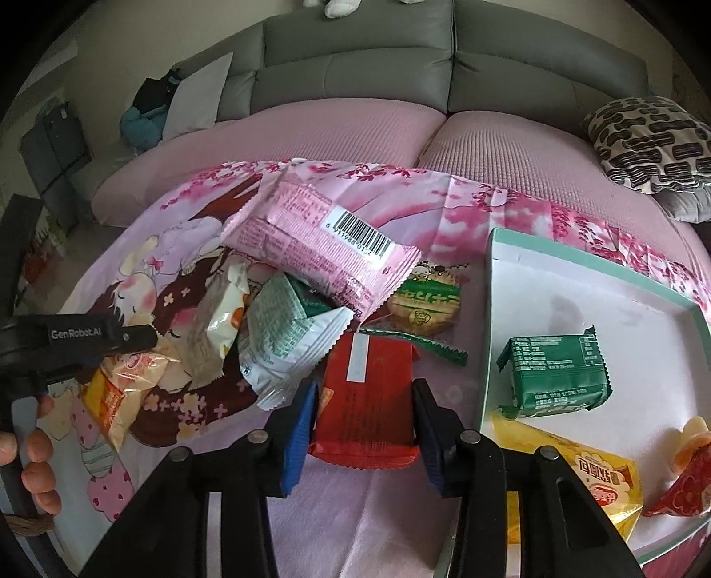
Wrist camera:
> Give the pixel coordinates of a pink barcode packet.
320,248
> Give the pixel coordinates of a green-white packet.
289,337
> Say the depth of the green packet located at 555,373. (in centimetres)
About 11.8cm.
